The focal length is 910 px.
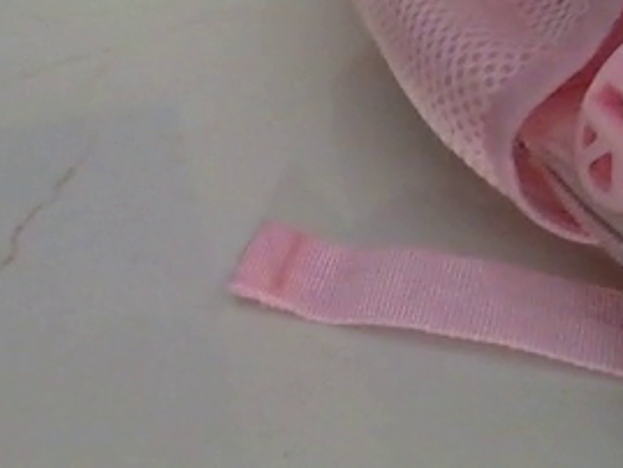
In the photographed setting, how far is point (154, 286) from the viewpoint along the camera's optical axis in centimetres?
22.7

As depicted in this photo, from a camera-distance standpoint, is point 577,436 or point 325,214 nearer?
point 577,436

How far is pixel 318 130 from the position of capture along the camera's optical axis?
27.0 cm

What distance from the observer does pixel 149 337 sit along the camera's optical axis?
0.215 meters

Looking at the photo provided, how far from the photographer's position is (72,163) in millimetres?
268

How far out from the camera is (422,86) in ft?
0.705

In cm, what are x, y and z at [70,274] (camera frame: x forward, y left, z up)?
(23.2, 6.3, -1.0)

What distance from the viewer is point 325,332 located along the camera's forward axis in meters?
0.212

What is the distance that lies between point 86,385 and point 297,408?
0.049m

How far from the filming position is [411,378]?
20.0 centimetres

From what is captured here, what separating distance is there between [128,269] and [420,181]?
80mm

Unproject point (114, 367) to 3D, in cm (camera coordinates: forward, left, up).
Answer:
(20.8, 4.6, -3.1)

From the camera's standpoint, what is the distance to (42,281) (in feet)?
0.759

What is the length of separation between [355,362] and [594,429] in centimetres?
4.9

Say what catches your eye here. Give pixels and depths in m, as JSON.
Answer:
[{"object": "loose pink strap", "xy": [448, 306], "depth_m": 0.214}]

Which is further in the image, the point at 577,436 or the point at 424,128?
the point at 424,128

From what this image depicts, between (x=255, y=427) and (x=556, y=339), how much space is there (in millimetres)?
67
